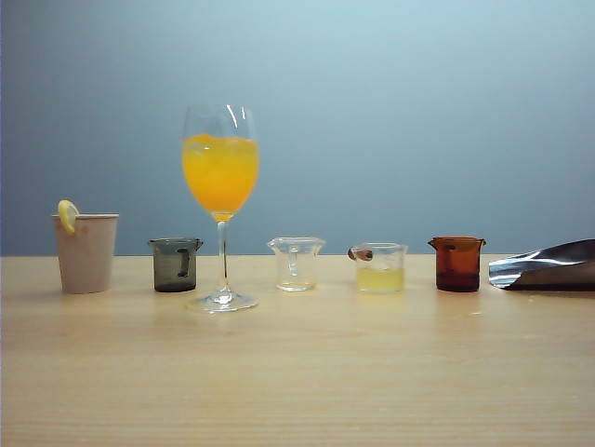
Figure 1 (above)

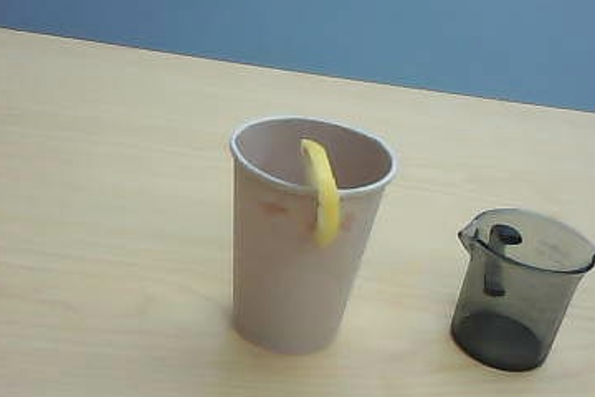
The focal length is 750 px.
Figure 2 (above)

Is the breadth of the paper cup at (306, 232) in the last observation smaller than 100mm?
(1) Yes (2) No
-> 1
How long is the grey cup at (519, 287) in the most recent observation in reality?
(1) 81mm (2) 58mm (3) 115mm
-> 1
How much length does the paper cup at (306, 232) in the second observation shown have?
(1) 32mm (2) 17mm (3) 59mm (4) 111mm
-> 4
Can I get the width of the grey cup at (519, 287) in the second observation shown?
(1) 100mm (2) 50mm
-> 2
